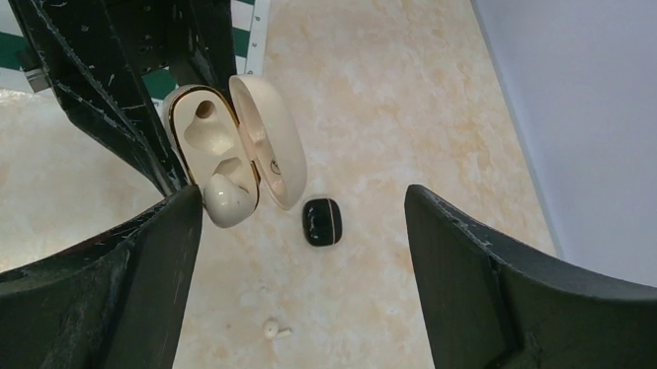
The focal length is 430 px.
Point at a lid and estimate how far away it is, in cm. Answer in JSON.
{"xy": [267, 124], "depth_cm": 14.3}
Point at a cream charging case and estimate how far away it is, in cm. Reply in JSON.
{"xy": [235, 141], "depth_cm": 15.7}
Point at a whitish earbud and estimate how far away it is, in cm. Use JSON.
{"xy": [229, 201], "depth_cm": 15.0}
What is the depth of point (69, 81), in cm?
17.1
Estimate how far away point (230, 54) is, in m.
0.170
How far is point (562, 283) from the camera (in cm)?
6.7
